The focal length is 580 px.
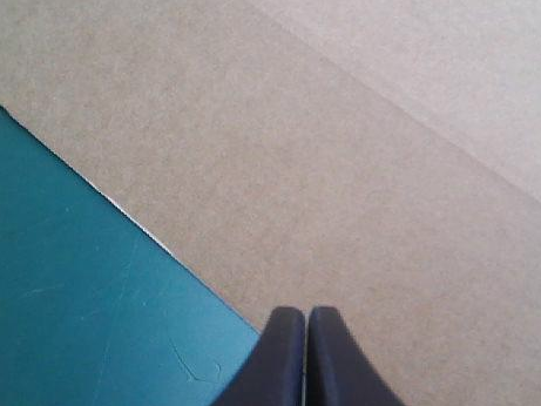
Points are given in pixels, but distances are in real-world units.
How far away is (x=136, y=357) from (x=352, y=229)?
0.094 meters

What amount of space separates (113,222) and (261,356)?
15.6 cm

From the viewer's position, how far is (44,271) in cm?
23.3

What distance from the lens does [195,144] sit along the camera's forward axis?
24.2cm

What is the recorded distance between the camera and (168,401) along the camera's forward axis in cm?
21.2

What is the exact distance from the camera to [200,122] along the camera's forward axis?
24.5 cm

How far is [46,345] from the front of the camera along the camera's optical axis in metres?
0.223

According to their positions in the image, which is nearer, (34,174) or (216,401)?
(216,401)

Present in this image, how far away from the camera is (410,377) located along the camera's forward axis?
20.6 centimetres

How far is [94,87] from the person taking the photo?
255mm

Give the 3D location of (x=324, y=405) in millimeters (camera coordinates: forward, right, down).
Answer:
(84, 8, 29)

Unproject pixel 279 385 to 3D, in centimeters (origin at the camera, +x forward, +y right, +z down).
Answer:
(8.7, 0.1, 2.7)

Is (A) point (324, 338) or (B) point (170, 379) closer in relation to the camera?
(A) point (324, 338)

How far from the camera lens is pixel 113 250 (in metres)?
0.234

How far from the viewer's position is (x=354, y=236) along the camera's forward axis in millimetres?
224

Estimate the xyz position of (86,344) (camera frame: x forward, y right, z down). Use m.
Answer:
(0.222, -0.068, 0.053)

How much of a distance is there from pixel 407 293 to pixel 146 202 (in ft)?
0.359

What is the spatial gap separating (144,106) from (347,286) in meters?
0.115

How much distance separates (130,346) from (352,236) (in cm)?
9.3

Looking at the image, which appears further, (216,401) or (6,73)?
(6,73)
